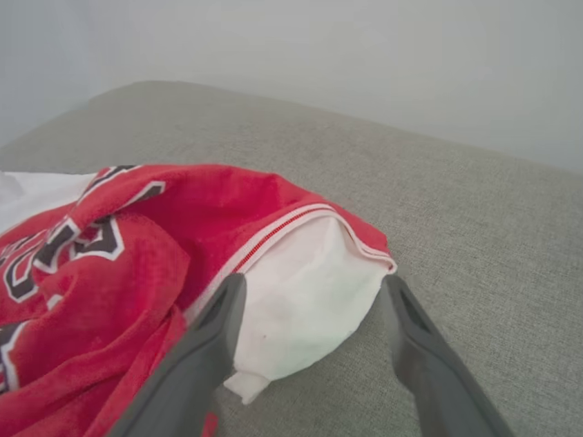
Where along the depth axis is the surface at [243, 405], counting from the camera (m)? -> ~0.168 m.
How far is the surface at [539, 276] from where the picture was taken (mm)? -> ~192 mm.
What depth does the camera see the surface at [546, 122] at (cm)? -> ~38.1 cm.
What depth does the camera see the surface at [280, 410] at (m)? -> ~0.164 m.
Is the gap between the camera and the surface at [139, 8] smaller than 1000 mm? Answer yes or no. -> Yes.
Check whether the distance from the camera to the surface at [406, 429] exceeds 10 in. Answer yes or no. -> No.
